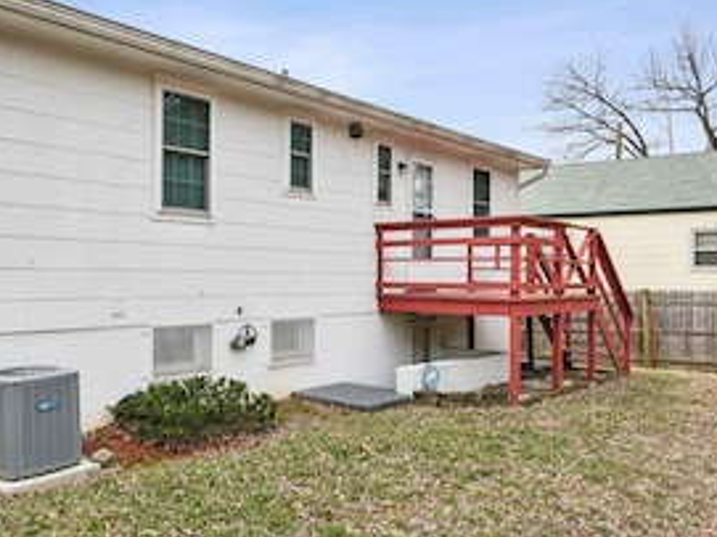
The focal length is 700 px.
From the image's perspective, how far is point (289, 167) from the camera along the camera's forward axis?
9.23 m

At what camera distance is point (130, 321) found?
691 centimetres

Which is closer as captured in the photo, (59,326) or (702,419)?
(59,326)

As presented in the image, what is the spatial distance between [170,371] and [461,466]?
10.7ft

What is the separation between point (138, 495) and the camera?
15.2 ft

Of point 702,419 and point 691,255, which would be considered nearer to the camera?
point 702,419

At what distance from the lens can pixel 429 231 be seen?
1180cm

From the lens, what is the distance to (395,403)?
9.02 m

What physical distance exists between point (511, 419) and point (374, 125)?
4766 mm

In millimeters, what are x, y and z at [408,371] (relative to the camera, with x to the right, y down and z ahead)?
(577, 1399, 9817)

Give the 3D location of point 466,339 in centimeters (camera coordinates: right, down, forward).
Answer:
(176, 127, 1307)

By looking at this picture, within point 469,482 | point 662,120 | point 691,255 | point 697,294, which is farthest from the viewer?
point 662,120

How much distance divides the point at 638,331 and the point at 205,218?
10.6 metres

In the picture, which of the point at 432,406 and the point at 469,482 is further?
the point at 432,406

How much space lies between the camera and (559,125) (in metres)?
33.8

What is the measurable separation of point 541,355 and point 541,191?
29.9ft

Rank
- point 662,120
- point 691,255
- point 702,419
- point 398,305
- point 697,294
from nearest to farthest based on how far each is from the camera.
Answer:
point 702,419, point 398,305, point 697,294, point 691,255, point 662,120

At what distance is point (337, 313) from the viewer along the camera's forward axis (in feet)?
32.9

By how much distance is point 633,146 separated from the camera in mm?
33552

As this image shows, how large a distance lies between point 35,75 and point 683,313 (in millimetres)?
13197

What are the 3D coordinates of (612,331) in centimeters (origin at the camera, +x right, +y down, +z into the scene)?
(460, 122, 1471)

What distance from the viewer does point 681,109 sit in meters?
32.6

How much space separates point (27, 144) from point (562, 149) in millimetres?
30720
